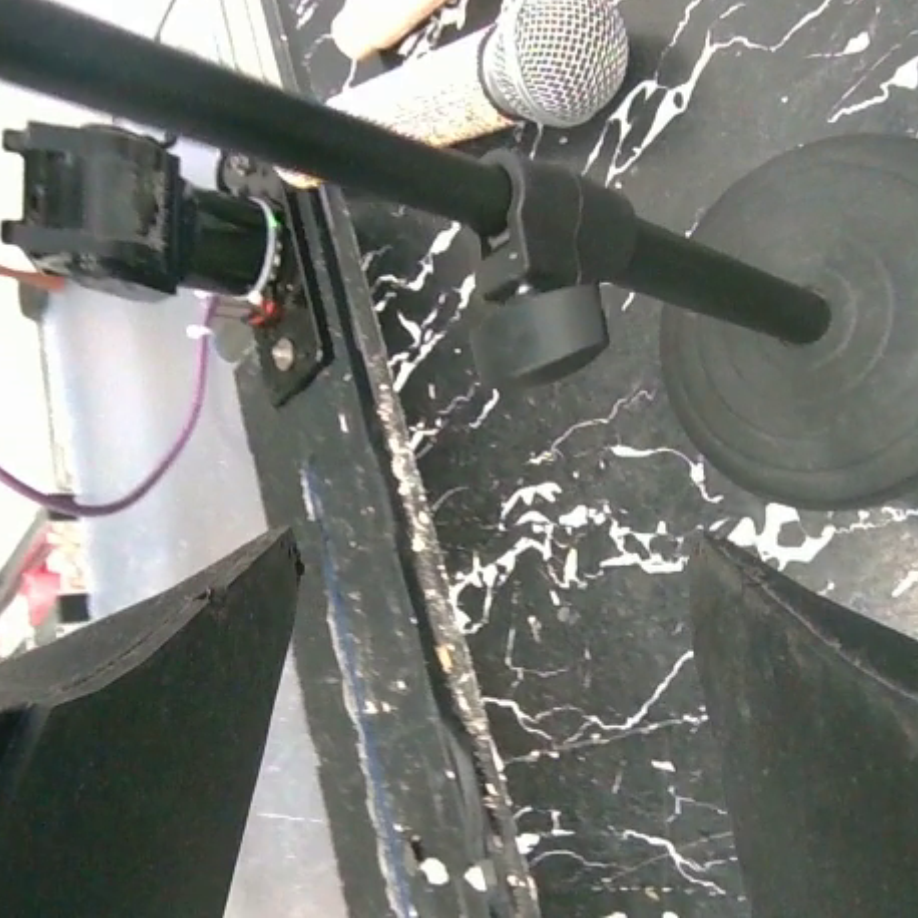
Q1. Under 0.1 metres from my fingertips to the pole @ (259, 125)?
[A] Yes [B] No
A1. [A]

